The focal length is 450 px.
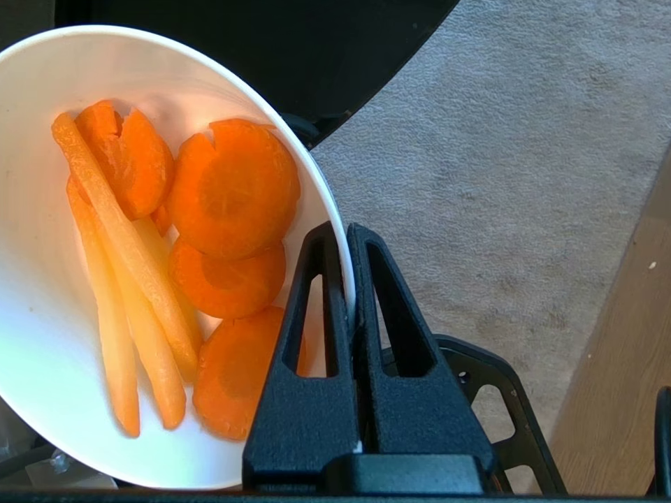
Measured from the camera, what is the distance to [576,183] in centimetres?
73.0

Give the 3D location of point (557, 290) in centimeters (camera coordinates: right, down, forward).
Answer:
(37.0, 6.5, 77.5)

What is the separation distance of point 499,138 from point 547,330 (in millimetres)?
341

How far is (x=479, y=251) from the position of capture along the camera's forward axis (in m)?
0.754

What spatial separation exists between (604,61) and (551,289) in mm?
359

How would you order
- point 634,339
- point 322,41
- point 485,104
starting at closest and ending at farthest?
point 322,41, point 485,104, point 634,339

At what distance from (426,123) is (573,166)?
0.241m

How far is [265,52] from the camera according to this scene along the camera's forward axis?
0.889 feet

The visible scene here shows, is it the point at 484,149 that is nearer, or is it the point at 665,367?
the point at 484,149

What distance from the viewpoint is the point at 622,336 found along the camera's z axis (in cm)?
80.4

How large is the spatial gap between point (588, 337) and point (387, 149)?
1.571 feet

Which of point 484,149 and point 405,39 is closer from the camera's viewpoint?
point 405,39

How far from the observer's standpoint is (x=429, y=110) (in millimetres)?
701

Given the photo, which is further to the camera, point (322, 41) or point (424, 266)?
point (424, 266)

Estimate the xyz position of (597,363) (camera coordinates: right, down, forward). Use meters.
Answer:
(0.459, 0.198, 0.817)

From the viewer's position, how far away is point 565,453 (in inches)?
34.14

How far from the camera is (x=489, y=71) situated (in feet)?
2.265

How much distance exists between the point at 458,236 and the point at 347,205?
0.188 metres

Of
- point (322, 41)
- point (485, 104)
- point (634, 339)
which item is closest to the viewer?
point (322, 41)

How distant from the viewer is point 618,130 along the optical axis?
27.99 inches

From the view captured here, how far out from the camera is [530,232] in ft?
2.455

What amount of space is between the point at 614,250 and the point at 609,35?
0.329m

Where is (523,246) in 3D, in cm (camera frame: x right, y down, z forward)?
(30.6, -0.7, 75.4)
